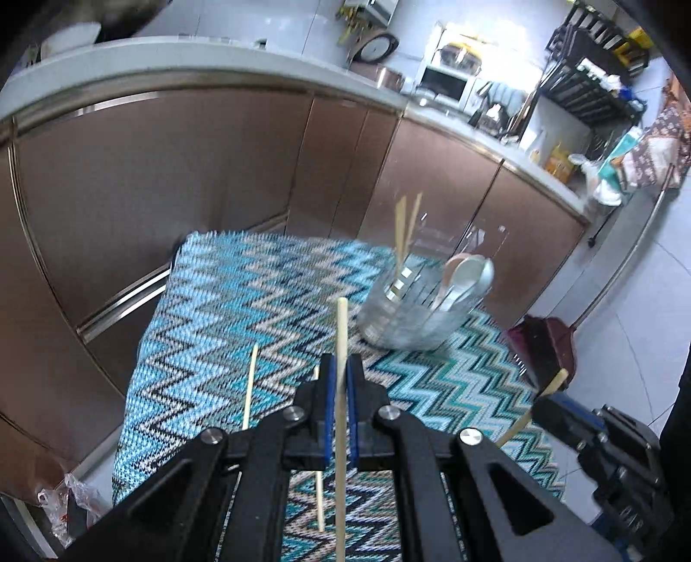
Q: The spot at pixel (345, 184) is how far from the camera?
A: Its depth is about 87.2 centimeters.
Q: Is the zigzag cloth at (242, 303) in excess of 70 centimeters from the lens? (yes/no)
A: No.
Q: Where along the depth axis is the spot at pixel (367, 485), counting from the camera?
A: Close to 21.9 centimeters.
Q: Report the depth value at the spot at pixel (471, 273).
A: Depth: 30.3 centimeters.
